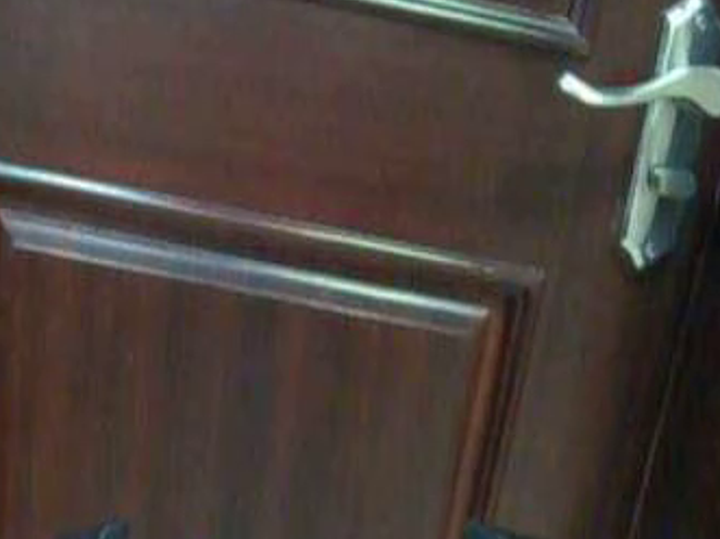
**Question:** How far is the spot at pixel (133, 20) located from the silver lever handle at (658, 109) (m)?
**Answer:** 0.379 metres.

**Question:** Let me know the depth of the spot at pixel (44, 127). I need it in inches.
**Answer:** 19.6 inches.

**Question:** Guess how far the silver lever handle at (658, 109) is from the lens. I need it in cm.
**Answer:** 54.3 centimetres.

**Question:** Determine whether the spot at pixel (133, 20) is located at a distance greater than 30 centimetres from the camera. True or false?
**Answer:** True.

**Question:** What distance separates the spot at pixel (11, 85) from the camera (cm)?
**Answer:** 48.8 centimetres.

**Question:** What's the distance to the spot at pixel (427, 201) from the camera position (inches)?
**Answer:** 21.7 inches.

